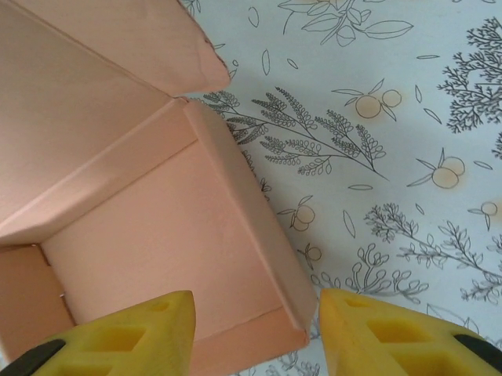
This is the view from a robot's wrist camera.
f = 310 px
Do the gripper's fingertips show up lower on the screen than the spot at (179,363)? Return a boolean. False.
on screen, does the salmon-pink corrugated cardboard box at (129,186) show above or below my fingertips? In the picture, the salmon-pink corrugated cardboard box at (129,186) is above the fingertips.
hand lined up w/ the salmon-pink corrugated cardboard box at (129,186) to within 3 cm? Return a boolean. False
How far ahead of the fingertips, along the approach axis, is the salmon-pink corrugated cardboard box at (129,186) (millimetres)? Still 94 mm.
